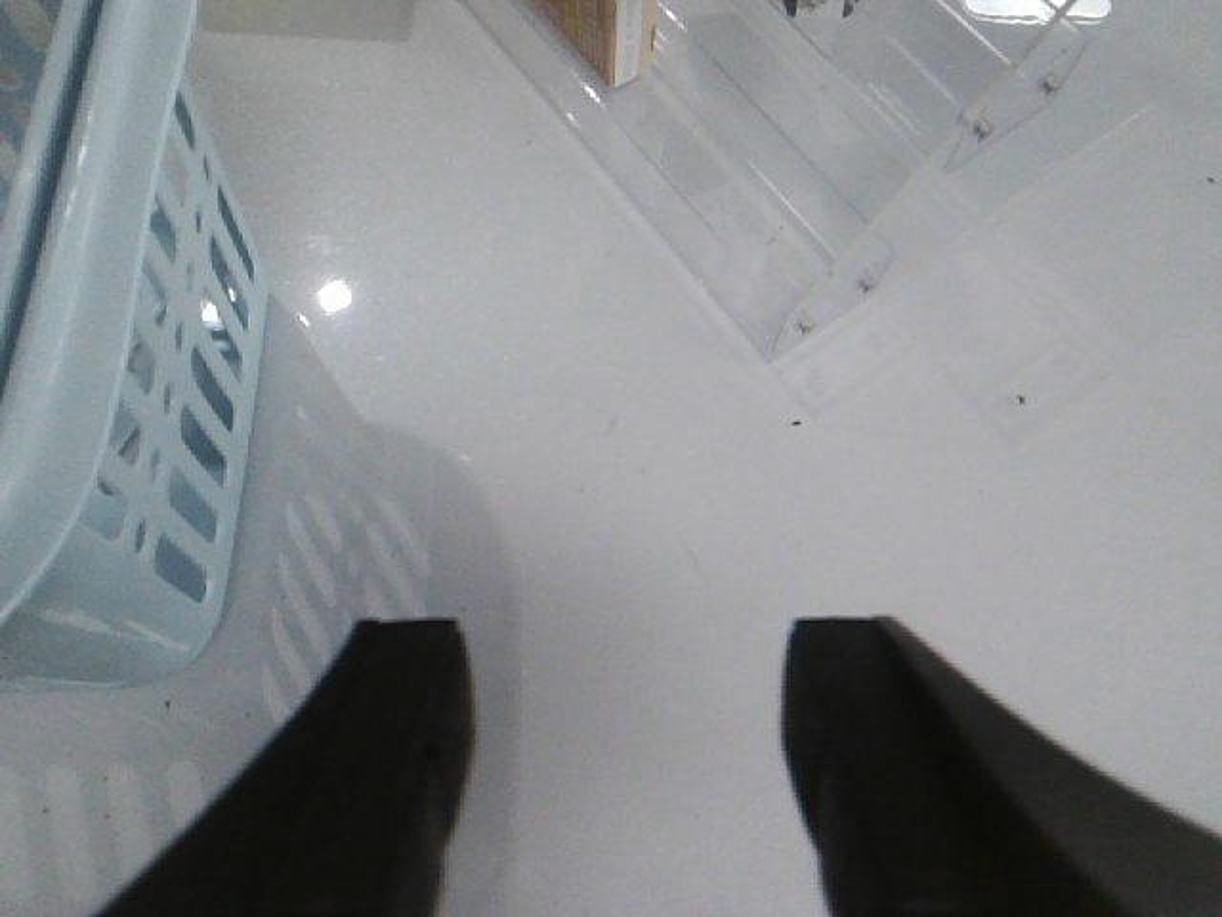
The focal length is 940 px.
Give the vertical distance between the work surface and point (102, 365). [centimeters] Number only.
17.5
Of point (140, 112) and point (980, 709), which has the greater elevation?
point (980, 709)
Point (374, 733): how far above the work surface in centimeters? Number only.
23.1
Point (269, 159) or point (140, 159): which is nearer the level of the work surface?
point (269, 159)
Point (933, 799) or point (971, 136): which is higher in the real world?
point (933, 799)
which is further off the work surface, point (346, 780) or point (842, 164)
point (346, 780)
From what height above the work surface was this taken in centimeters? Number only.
32.9
